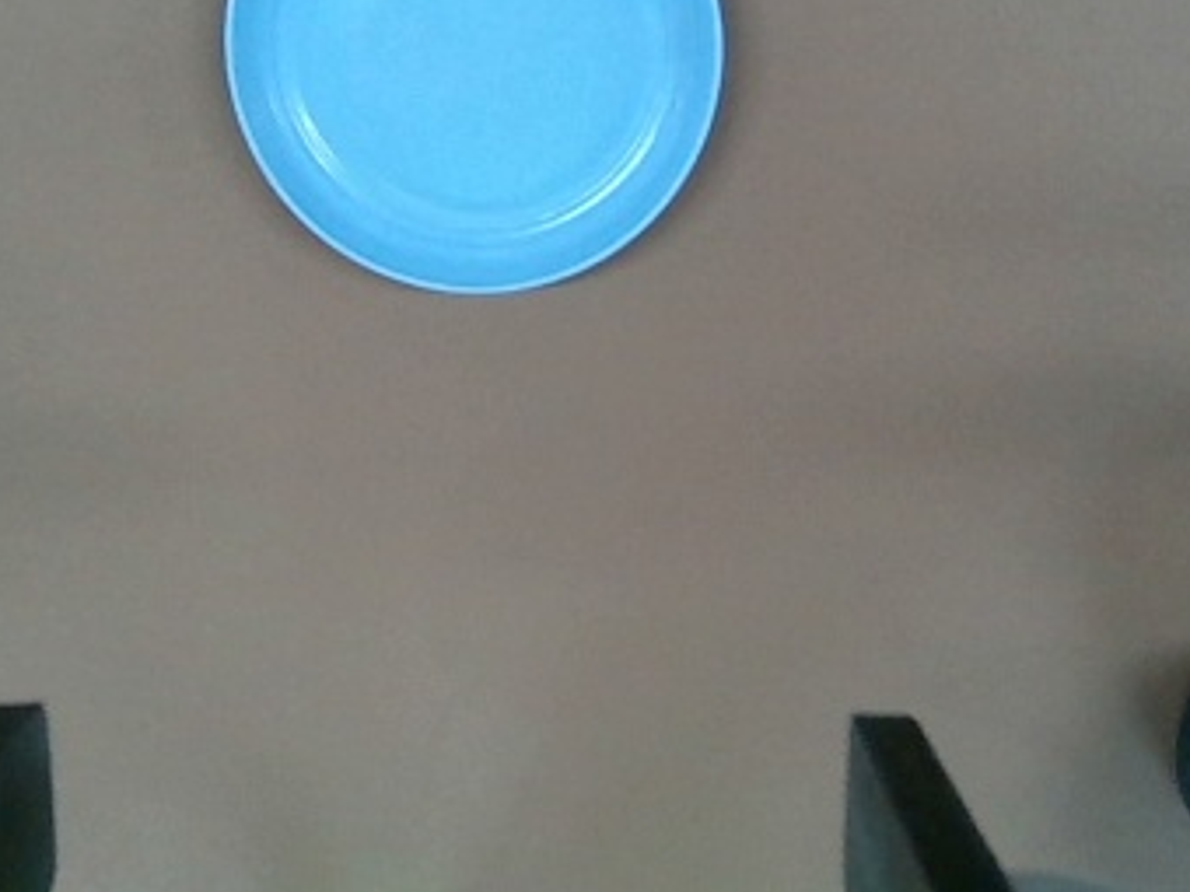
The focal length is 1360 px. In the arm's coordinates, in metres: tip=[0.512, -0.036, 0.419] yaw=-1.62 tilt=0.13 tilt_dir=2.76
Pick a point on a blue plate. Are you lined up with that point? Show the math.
Blue plate: pixel (477, 12)
Spot straight below the gripper: (557, 157)
Error right in the picture ≈ -0.031 m
Error up in the picture ≈ 0.060 m
Picture right, in the arm's axes = (cos(yaw), sin(yaw)) = (cos(-1.62), sin(-1.62)) = (-0.049, -0.999)
Picture up, in the arm's axes = (-sin(yaw), cos(yaw)) = (0.999, -0.049)
Move = error right × picture right + error up × picture up = -0.031 × (-0.049, -0.999) + 0.060 × (0.999, -0.049) = (0.061, 0.028) m
New position = tip + move = (0.512, -0.036) + (0.061, 0.028) = (0.573, -0.008) m
Distance to move = √(0.061² + 0.028²) = 0.067 m
Lined up (within 0.02 m)? 0.067 ≥ 0.02, so no
